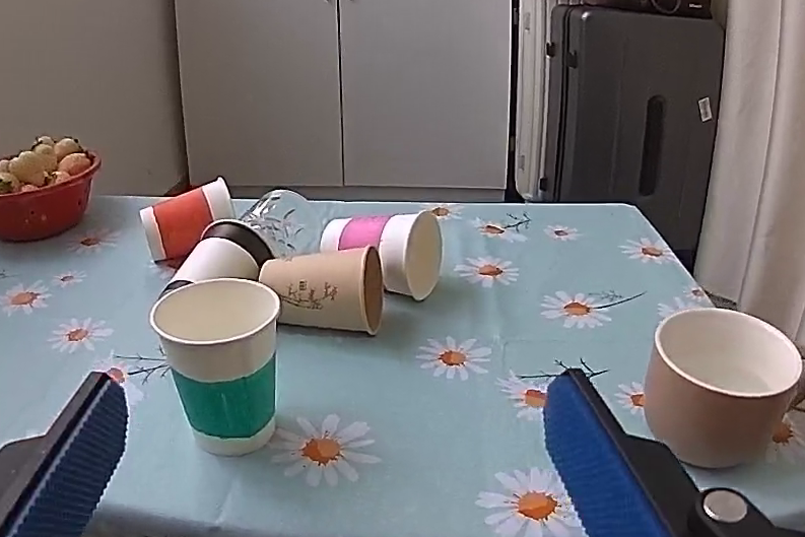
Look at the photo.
- If you kept only the pixel columns with index below width / 2, would the beige cup near (724, 349) still be visible?
- no
- Using column numbers that increase to the right, is the column of the beige cup near (724, 349) the smaller number compared with the teal-sleeved paper cup near (211, 344)?
- no
